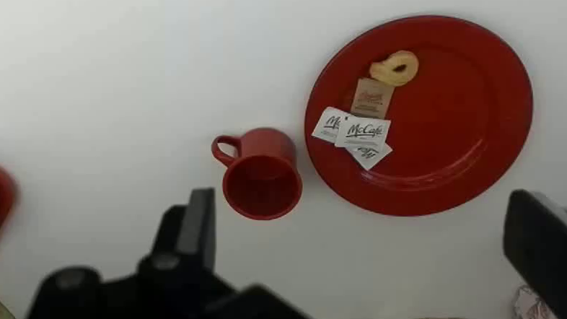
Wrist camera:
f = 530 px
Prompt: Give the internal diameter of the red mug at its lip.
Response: 84 mm

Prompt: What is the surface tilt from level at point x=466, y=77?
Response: 3°

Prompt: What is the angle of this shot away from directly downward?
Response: 29°

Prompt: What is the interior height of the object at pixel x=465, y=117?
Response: 14 mm

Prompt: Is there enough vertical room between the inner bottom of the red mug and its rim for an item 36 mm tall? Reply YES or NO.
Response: YES

